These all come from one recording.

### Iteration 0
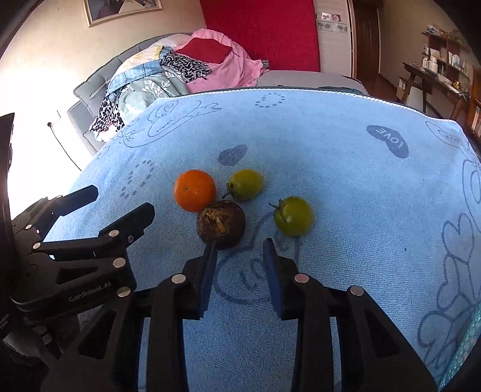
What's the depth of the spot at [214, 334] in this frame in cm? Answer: 10 centimeters.
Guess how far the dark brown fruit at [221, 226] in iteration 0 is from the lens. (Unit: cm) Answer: 12 centimeters.
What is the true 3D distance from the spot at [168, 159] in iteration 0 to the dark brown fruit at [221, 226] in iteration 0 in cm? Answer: 15 centimeters.

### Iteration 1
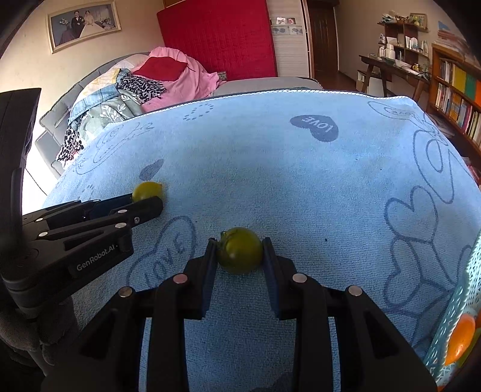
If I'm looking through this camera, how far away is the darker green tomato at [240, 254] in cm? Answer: 11 centimeters.
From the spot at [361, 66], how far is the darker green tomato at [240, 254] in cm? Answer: 407 centimeters.
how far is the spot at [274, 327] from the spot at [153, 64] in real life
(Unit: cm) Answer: 197 centimeters.

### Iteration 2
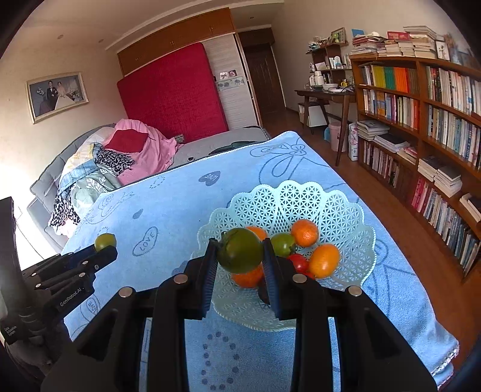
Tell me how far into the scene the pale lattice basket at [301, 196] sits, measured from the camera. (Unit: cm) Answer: 28 centimeters.
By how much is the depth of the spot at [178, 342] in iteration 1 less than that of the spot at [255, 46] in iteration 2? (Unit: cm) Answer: 401 centimeters.

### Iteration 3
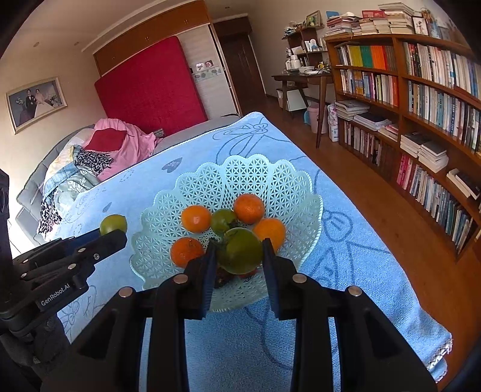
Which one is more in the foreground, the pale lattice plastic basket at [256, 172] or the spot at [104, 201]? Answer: The pale lattice plastic basket at [256, 172].
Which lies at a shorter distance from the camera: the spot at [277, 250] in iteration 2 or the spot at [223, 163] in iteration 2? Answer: The spot at [277, 250] in iteration 2.

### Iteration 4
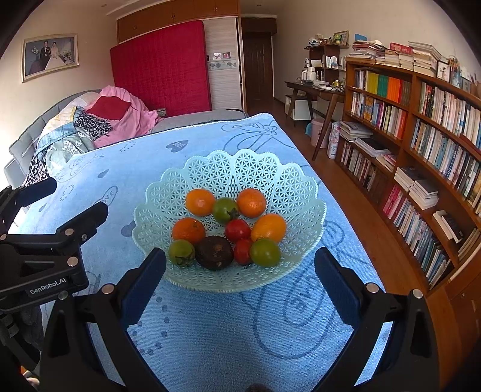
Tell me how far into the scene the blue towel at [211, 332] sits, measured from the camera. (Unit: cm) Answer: 14 centimeters.
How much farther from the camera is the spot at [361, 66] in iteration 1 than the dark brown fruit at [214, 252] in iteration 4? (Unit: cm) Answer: 207 centimeters.
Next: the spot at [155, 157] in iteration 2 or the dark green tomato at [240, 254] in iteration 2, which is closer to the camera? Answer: The dark green tomato at [240, 254] in iteration 2.
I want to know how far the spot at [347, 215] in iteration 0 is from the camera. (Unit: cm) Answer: 14 centimeters.
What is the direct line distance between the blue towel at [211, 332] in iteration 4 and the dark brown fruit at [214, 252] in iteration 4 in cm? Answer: 8 centimeters.
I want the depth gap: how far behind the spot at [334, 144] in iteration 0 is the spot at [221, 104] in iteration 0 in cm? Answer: 12 centimeters.
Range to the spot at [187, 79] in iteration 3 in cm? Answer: 255 centimeters.
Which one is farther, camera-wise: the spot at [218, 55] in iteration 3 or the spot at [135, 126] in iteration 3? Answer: The spot at [218, 55] in iteration 3.
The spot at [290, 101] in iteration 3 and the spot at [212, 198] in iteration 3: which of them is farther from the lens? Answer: The spot at [290, 101] in iteration 3.
